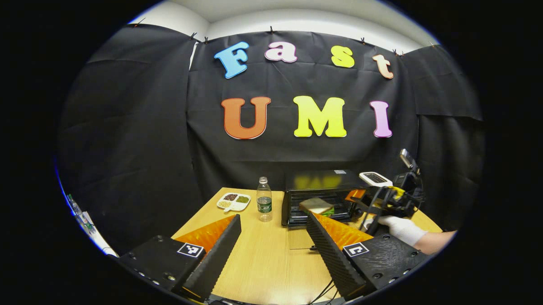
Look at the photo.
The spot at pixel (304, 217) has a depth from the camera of 480 mm.
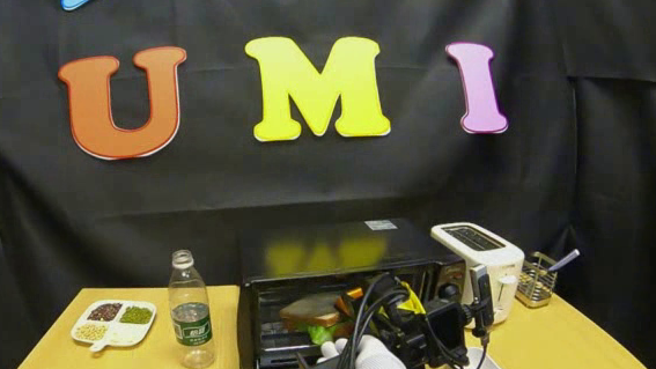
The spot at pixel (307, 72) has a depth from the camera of 826 mm.
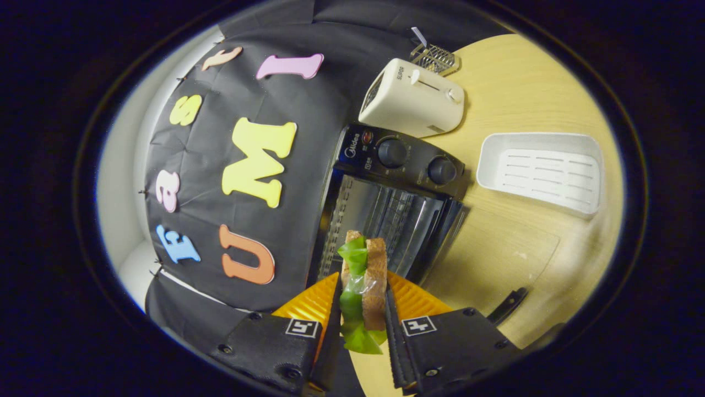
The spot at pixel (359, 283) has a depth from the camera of 106 mm.
